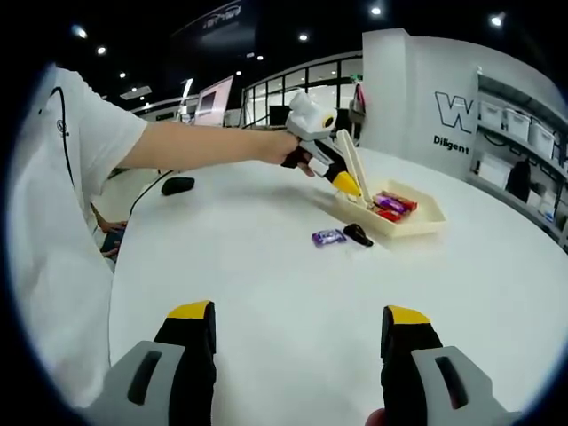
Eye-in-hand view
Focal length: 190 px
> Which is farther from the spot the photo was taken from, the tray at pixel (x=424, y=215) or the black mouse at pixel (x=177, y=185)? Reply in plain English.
Of the tray at pixel (x=424, y=215) and the black mouse at pixel (x=177, y=185), the one sitting further away is the black mouse.
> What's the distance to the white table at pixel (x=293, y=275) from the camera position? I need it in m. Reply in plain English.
Measured from the camera, the white table at pixel (x=293, y=275) is 0.193 m away.
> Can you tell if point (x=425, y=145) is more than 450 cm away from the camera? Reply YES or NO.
NO
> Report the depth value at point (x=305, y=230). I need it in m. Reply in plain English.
The range from the camera to point (x=305, y=230) is 0.270 m.
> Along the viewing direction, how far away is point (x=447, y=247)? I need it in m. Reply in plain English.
The camera is separated from point (x=447, y=247) by 0.223 m.
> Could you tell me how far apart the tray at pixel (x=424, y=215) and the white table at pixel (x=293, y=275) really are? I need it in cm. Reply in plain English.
The distance of the tray at pixel (x=424, y=215) from the white table at pixel (x=293, y=275) is about 28.5 cm.
